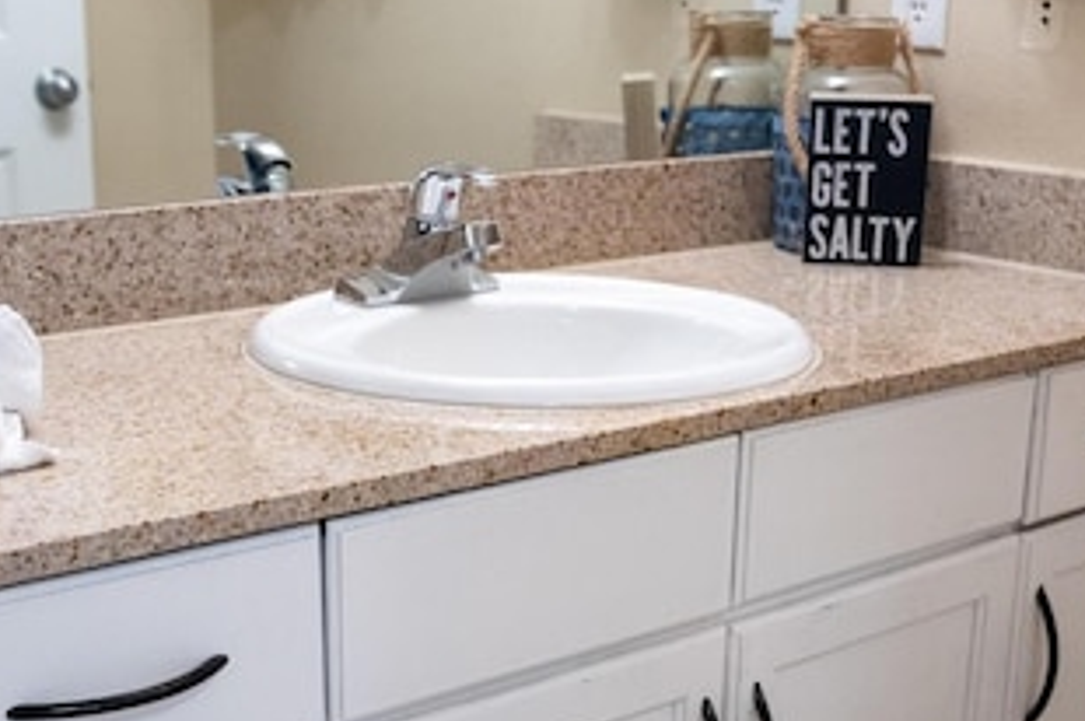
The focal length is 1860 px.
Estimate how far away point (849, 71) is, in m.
2.084
